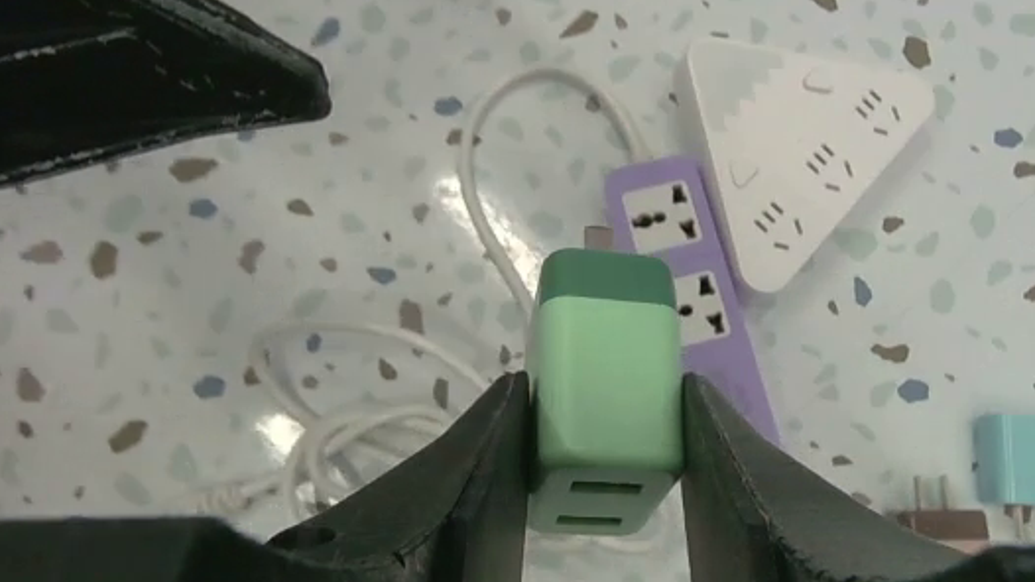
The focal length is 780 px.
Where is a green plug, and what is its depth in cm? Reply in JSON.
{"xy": [605, 349], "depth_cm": 13.8}
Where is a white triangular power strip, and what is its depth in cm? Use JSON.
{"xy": [791, 132], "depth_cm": 38.8}
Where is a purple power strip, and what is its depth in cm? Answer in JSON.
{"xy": [658, 199], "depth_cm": 38.8}
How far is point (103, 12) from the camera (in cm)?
15.0
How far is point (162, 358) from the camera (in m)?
0.397
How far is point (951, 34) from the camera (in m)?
0.447
